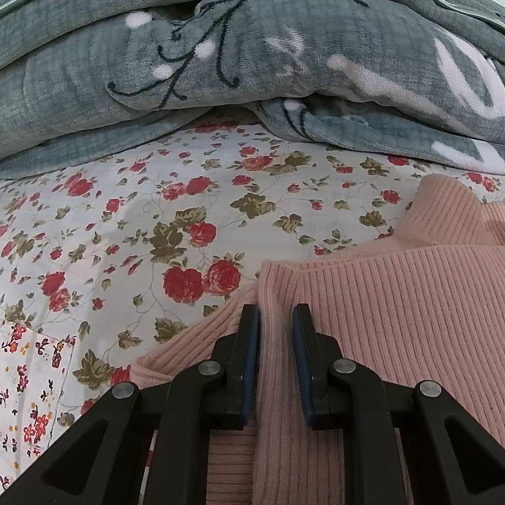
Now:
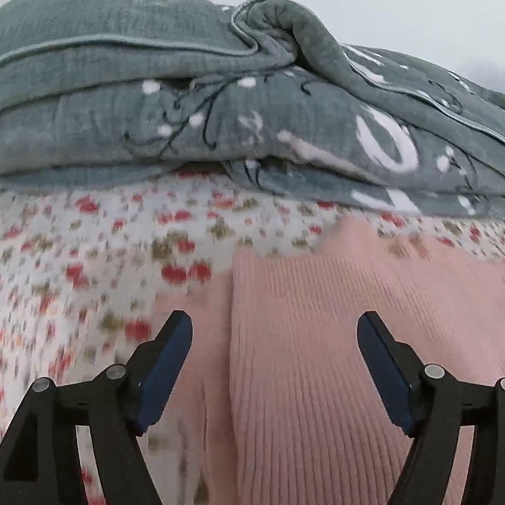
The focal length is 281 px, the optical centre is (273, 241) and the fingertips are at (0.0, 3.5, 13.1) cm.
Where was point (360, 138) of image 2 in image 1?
[442, 67]
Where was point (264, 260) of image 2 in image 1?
[319, 254]
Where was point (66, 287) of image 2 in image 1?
[42, 306]
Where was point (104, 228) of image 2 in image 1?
[95, 212]
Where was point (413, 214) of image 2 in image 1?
[503, 175]
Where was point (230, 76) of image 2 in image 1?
out of view
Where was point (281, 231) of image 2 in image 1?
[343, 200]
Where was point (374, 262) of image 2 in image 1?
[477, 250]
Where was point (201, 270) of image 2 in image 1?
[224, 272]
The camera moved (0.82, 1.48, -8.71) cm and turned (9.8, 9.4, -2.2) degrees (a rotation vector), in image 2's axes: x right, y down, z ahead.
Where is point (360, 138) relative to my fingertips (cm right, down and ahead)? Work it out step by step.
Match in image 1: (442, 67)
Lens distortion: too large to triangulate
Estimated depth ~ 27.3 cm
Right of the camera ~ 9.2 cm
Down from the camera ~ -10.9 cm
From the fingertips = (right, down, depth) - fingertips = (9.2, -10.9, 27.3) - (0.0, 3.5, 13.1) = (9.2, -14.4, 14.2) cm
Between the fingers? no
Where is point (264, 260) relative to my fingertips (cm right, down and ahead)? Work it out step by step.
Match in image 1: (319, 254)
Lens distortion: small
Corrected for the turn = (319, 254) rotated by (-9.8, -9.4, 2.2) degrees = (271, 304)
Shift in y = 304 - 260 = 44 px
Pixels from centre = 304 - 241 = 63 px
Depth = (focal length * move down - pixels from centre * move ahead) / shift = (281 * 1.48 - 63 * (-8.71)) / 44 = (415.88 - (-548.73)) / 44 = 964.61 / 44 = 21.9 cm
Right of the camera = (x - centre x) * depth / focal length = (264 - 273) * 21.9 / 281 = -0.7 cm
Down from the camera = (y - centre y) * depth / focal length = (260 - 241) * 21.9 / 281 = 1.5 cm
From the fingertips = (right, down, depth) - fingertips = (-0.7, 1.5, 21.9) - (0.0, 3.5, 13.1) = (-0.7, -2.0, 8.8) cm
Between the fingers? no
